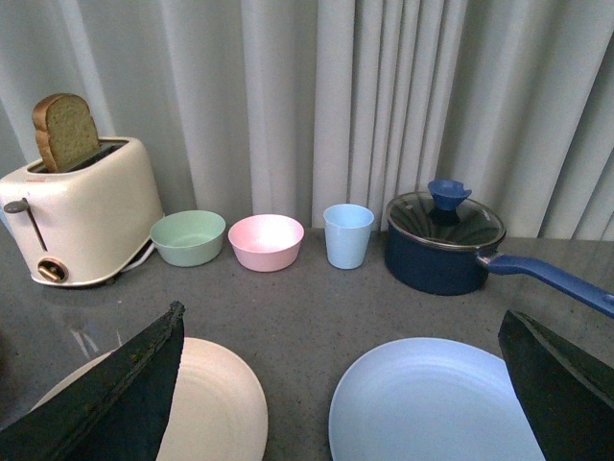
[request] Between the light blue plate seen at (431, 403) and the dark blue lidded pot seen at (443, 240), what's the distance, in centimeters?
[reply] around 20.9 centimeters
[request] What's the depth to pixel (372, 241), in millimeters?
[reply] around 657 millimeters
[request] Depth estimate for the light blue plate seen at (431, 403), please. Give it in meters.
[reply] around 0.383 meters
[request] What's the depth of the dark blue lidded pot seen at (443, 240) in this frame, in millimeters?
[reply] around 502 millimeters
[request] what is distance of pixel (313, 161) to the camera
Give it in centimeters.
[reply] around 65.7 centimeters
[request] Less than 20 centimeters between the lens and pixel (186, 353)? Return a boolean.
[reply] false
